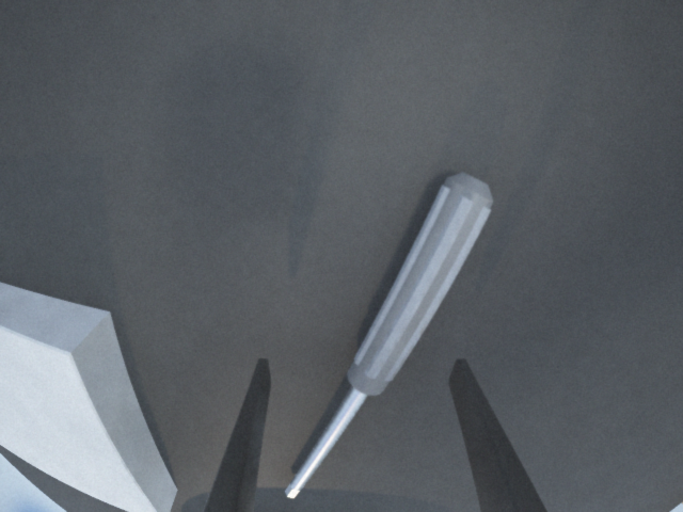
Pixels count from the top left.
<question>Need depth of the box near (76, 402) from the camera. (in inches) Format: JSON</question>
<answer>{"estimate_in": 3.3}</answer>
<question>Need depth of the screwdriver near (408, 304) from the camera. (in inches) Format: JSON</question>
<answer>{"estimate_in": 3.2}</answer>
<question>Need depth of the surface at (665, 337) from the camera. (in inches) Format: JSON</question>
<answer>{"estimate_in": 4.2}</answer>
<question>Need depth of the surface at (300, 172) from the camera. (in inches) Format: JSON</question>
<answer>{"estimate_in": 3.2}</answer>
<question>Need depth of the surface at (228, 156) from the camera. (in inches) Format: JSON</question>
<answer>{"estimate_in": 3.2}</answer>
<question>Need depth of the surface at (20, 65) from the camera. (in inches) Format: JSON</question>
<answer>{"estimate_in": 2.5}</answer>
